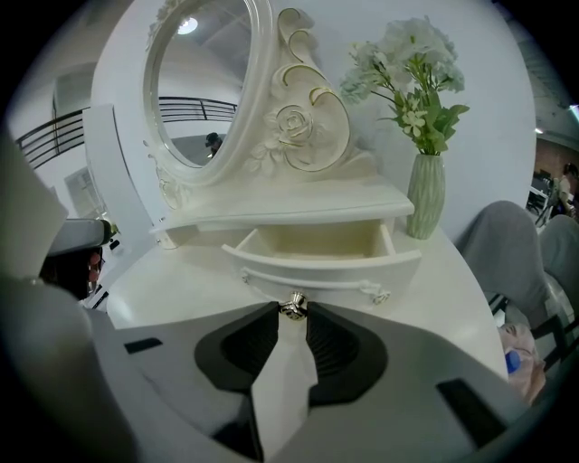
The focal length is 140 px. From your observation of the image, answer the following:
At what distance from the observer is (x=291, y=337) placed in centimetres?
12.0

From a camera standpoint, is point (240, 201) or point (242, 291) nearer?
point (242, 291)

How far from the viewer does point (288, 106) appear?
168 millimetres

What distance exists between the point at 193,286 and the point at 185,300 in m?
0.033

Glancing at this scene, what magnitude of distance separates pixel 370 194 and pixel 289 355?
182mm

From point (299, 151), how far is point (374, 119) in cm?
12.4

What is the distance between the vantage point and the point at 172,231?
0.357m

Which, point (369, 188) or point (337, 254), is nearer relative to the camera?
point (369, 188)

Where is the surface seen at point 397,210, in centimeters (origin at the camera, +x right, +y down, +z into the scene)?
(9.1, -2.0, 10.0)

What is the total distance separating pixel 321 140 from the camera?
0.608 ft

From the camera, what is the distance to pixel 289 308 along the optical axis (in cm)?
10.0

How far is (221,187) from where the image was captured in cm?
31.3

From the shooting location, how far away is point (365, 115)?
0.475 feet

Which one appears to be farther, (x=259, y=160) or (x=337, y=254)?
(x=259, y=160)

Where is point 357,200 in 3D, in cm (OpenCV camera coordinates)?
(6.7, -3.3, 12.9)

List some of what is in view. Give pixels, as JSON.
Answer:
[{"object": "drawer", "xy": [316, 242]}, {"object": "metal knob", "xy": [293, 306]}]

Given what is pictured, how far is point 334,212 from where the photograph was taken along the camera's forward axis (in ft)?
0.391

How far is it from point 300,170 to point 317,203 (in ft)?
0.373
